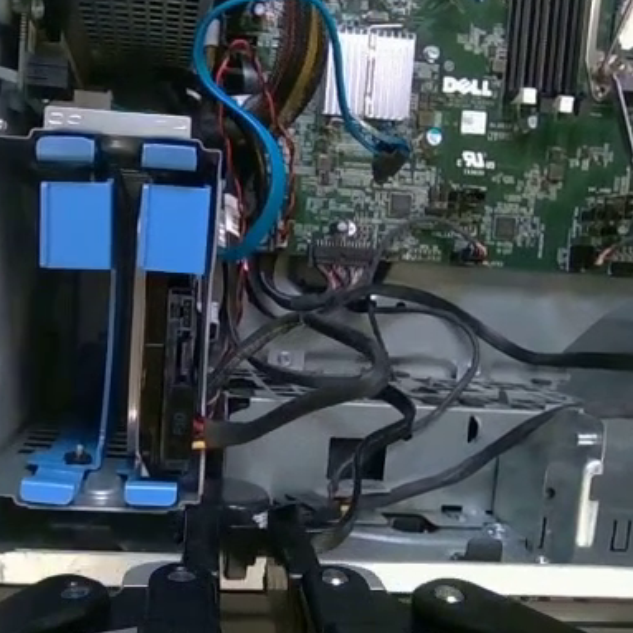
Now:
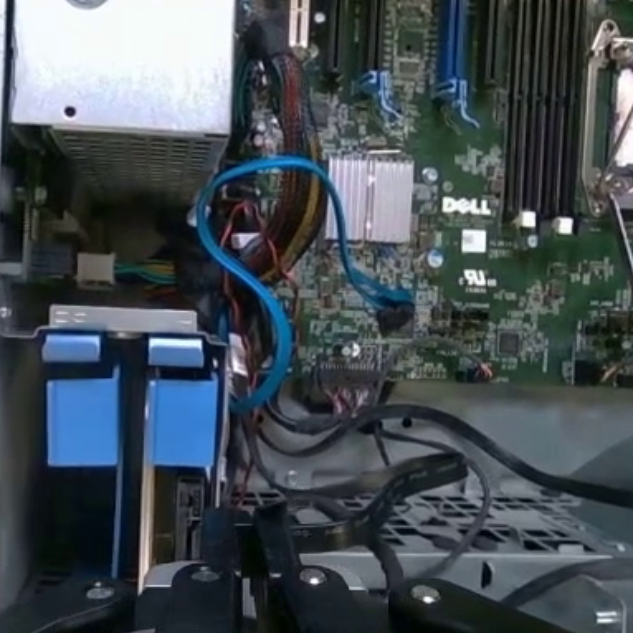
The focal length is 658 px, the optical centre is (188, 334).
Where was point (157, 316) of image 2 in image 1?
[153, 121]
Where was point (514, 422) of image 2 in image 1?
[508, 309]
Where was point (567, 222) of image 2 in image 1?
[568, 100]
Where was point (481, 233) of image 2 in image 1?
[481, 115]
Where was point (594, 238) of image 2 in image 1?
[594, 123]
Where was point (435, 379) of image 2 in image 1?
[430, 261]
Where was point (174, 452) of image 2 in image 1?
[166, 256]
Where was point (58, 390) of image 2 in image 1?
[52, 191]
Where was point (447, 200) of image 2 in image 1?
[447, 80]
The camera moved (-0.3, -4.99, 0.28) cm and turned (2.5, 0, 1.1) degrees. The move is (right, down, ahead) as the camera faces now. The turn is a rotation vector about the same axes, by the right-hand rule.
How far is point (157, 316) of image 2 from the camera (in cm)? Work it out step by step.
In image 1: (153, 121)
Lens distortion: small
With the camera's turn undone = (153, 121) rotated by (-2.5, 0, -1.1) degrees = (150, 153)
Shift in y = 153 − 316 = -163 px
Pixels from centre = 153 − 334 = -181 px
Depth = (focal length × move down − pixels from centre × move ahead) ÷ shift = (658 × (-4.99) − (-181) × 0.28) ÷ (-163) = (-3283.42 − (-50.68)) ÷ (-163) = -3232.74 ÷ (-163) = 19.8 cm
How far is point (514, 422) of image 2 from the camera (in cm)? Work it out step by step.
In image 1: (508, 309)
Lens distortion: small
With the camera's turn undone = (508, 309) rotated by (-2.5, 0, -1.1) degrees = (507, 332)
Shift in y = 332 − 422 = -90 px
Pixels from centre = 332 − 334 = -2 px
Depth = (focal length × move down − pixels from centre × move ahead) ÷ shift = (658 × (-4.99) − (-2) × 0.28) ÷ (-90) = (-3283.42 − (-0.56)) ÷ (-90) = -3282.86 ÷ (-90) = 36.5 cm
